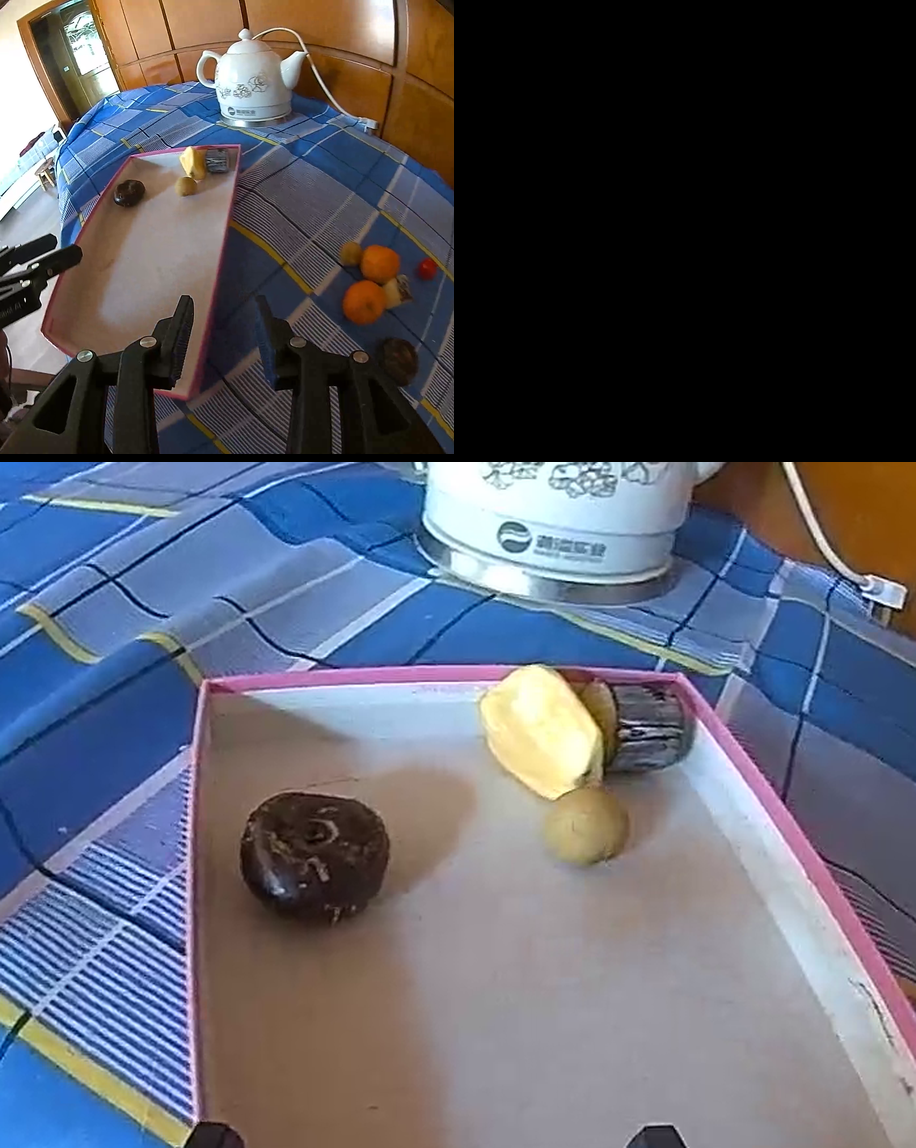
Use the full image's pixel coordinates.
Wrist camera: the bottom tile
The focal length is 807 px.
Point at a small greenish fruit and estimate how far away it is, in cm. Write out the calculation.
Location: (584, 826)
Endpoints: (547, 847), (624, 808)
Size in the image = sqrt((624 - 547)^2 + (847 - 808)^2) = 86 px
Real size ≈ 2.8 cm
Depth = focal length * real size / size in the image = 807 * 2.8 / 86 = 26.3 cm
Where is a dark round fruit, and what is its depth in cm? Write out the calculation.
Location: (313, 852)
Endpoints: (239, 848), (387, 869)
Size in the image = sqrt((387 - 239)^2 + (869 - 848)^2) = 149 px
Real size ≈ 4.3 cm
Depth = focal length * real size / size in the image = 807 * 4.3 / 149 = 23.3 cm
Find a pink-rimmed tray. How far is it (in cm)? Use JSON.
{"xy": [817, 885], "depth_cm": 23.4}
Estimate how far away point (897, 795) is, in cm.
32.6
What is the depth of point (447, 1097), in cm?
20.2
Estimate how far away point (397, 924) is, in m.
0.239
